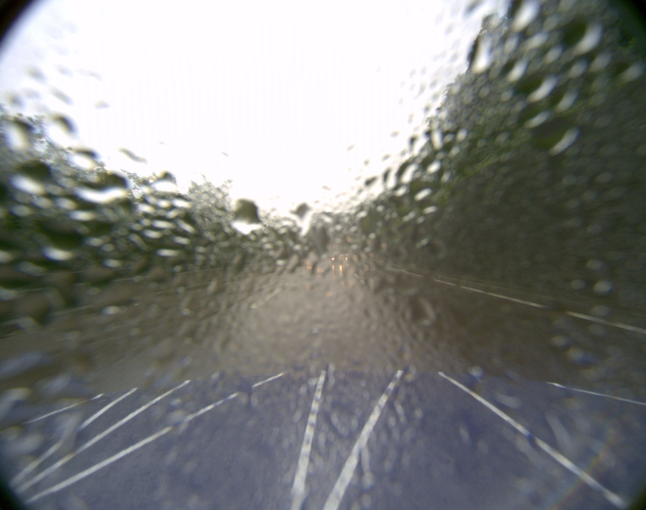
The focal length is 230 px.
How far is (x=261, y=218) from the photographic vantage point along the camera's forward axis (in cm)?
7133

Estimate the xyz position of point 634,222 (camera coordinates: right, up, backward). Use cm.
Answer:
(779, 89, -570)

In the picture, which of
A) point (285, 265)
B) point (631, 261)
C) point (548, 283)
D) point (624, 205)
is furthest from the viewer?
point (285, 265)

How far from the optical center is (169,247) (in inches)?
688

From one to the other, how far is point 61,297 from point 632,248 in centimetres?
1564

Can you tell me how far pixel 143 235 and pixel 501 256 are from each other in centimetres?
2360

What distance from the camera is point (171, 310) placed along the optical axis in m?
7.43

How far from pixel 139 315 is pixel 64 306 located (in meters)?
2.17

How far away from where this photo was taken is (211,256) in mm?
20695

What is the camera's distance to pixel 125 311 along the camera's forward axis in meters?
7.66

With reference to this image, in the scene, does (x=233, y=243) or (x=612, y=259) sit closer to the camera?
(x=612, y=259)

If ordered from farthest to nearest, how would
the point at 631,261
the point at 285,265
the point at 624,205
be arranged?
the point at 285,265 → the point at 624,205 → the point at 631,261

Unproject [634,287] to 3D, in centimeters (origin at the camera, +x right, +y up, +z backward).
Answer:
(739, -71, -540)

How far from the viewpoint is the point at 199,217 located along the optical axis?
18571 mm

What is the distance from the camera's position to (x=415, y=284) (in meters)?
11.2

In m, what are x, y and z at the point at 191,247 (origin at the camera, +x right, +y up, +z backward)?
(-9.38, 0.68, -15.97)

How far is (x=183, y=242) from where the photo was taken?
51.0ft

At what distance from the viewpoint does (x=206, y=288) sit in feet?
39.4

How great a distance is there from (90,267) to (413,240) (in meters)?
25.4

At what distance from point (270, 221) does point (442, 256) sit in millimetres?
62018

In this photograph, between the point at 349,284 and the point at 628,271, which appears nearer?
the point at 628,271

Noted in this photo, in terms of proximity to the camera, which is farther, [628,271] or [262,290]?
[262,290]

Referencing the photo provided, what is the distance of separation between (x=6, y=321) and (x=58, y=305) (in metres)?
1.04
